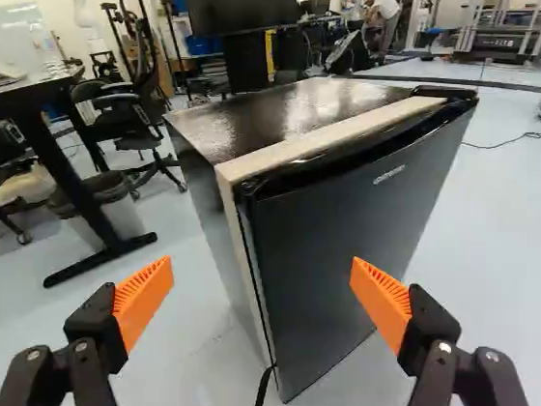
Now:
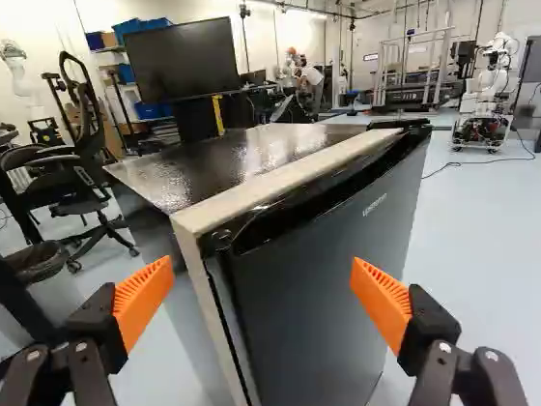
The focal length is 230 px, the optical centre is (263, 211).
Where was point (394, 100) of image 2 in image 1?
[484, 45]
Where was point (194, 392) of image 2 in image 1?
[223, 305]
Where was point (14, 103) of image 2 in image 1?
[77, 34]
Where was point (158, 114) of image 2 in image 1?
[208, 50]
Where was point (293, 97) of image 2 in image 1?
[357, 33]
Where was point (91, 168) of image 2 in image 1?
[147, 107]
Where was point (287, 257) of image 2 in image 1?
[295, 207]
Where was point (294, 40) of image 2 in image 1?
out of view
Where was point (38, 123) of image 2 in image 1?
[98, 56]
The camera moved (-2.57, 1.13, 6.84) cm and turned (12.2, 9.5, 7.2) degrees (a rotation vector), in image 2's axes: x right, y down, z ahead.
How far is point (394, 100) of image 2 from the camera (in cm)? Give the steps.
In image 1: (484, 45)
Lens distortion: too large to triangulate
Depth ≈ 513.9 cm
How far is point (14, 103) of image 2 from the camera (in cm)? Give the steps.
In image 1: (77, 34)
Lens distortion: too large to triangulate
Depth ≈ 310.3 cm
